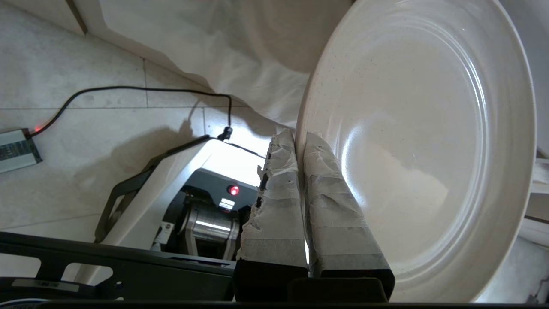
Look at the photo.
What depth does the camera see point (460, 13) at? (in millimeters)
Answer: 166mm.
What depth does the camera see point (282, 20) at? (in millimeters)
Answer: 565mm.
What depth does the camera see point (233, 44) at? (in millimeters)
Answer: 544mm.
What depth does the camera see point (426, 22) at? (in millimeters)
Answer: 164mm.
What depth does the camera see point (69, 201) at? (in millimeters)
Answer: 841mm.
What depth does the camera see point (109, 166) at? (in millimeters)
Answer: 878mm.
